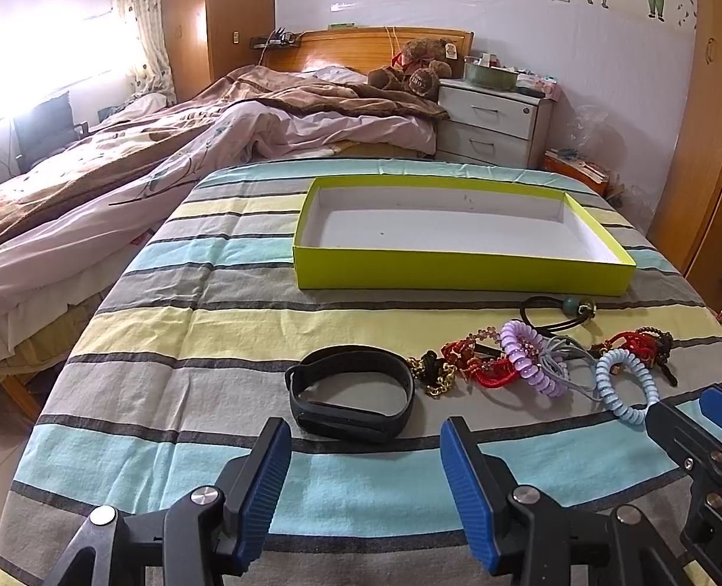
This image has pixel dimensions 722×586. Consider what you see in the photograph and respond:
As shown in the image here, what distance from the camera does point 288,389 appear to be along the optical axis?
17.3cm

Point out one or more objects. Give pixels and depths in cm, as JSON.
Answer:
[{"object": "black wristband", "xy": [351, 393], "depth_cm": 18.7}]

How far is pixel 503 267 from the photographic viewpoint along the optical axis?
241mm

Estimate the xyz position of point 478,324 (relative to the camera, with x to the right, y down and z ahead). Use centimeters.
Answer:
(7.8, 2.0, 23.2)

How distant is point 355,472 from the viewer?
0.492 ft

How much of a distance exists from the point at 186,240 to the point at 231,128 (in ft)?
1.722

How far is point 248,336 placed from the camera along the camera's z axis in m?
0.217

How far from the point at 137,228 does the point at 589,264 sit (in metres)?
0.699

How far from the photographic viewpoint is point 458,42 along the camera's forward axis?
4.524 ft

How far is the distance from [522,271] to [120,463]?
281 millimetres

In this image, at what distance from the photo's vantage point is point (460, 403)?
0.182 metres

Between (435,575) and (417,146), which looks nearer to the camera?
(435,575)

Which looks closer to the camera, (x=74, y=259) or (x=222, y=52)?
(x=74, y=259)

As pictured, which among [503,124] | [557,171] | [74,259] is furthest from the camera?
[557,171]

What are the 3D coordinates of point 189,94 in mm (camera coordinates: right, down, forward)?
(-1234, -1470, 2127)

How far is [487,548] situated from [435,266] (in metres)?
0.197

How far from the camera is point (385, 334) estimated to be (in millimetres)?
222

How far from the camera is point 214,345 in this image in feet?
0.695
